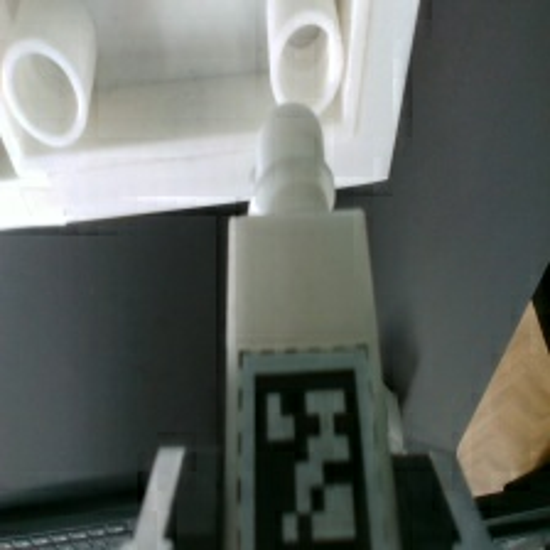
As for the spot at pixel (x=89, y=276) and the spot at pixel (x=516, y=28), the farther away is the spot at pixel (x=89, y=276).
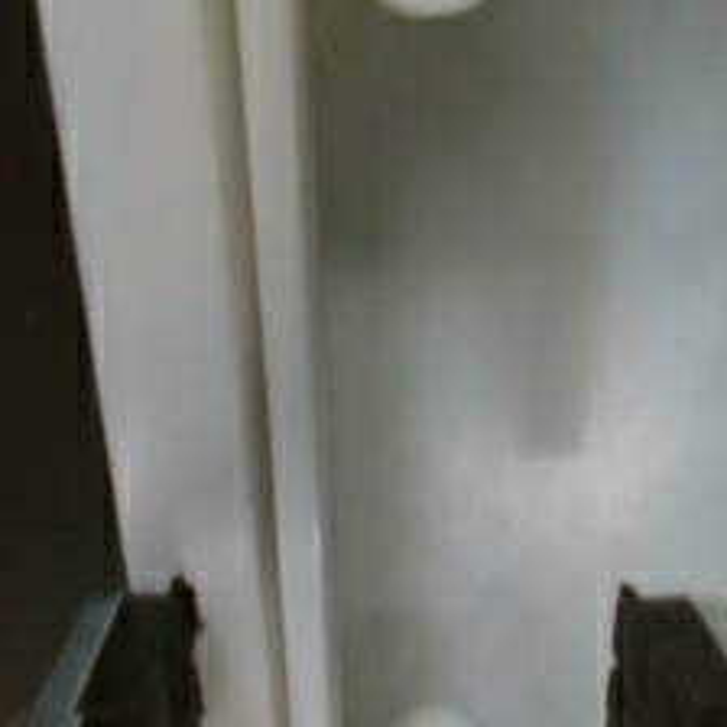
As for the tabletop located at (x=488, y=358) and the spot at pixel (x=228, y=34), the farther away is the tabletop located at (x=488, y=358).
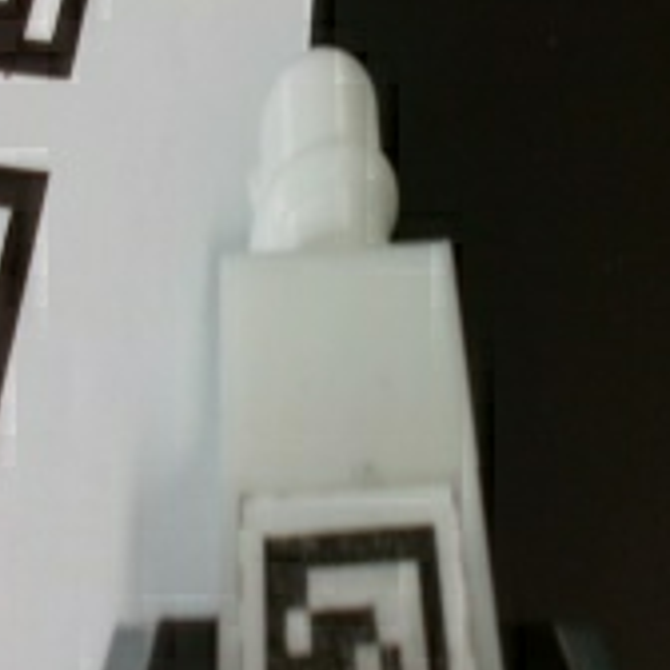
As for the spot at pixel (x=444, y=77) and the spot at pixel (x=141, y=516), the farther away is the spot at pixel (x=444, y=77).
